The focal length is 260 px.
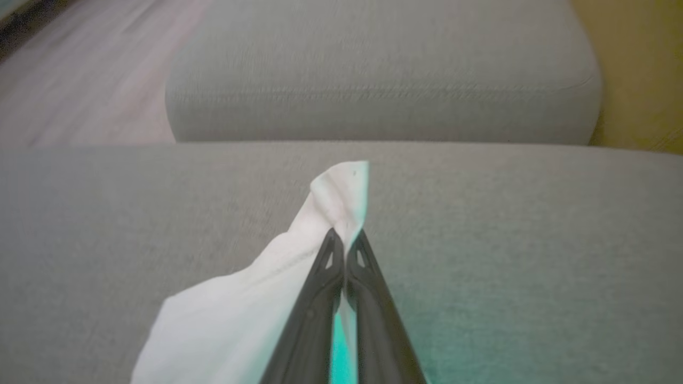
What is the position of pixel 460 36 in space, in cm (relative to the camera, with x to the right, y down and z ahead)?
(12.9, -19.3, 28.0)

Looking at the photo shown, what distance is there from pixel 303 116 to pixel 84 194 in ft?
0.725

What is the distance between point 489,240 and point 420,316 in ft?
0.189

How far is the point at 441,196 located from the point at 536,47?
0.790 ft

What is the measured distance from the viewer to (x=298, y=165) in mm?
193

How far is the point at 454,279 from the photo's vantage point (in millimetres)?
133

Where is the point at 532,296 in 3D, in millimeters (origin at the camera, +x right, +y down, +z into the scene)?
(92, 40, 124)

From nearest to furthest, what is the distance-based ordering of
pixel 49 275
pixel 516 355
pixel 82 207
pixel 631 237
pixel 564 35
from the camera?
pixel 516 355
pixel 631 237
pixel 49 275
pixel 82 207
pixel 564 35

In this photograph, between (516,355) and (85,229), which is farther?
(85,229)

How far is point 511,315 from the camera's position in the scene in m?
0.120

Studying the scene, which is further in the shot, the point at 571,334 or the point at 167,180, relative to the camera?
the point at 167,180

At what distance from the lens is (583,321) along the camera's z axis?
0.379 feet

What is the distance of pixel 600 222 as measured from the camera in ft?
0.465

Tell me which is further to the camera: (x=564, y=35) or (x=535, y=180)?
(x=564, y=35)

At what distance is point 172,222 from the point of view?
0.174 meters

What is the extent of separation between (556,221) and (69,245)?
31.3 cm

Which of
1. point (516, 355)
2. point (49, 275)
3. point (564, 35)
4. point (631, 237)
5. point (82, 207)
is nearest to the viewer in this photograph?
point (516, 355)

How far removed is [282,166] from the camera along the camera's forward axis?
0.635 feet

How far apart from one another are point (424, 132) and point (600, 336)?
0.240m

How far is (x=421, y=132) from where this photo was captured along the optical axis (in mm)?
301

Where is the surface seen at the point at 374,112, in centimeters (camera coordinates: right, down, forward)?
(3.7, -11.5, 29.8)

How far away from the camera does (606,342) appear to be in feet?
0.360

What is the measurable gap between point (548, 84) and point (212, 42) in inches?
16.53
